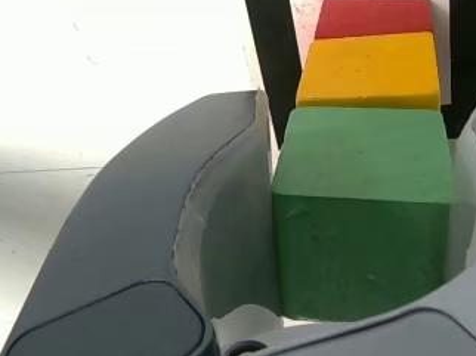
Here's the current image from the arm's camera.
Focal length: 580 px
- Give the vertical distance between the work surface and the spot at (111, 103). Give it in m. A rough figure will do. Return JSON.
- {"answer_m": 0.00}
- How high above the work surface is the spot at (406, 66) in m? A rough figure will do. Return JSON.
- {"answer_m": 0.06}
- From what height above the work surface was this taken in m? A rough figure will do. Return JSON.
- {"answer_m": 0.22}
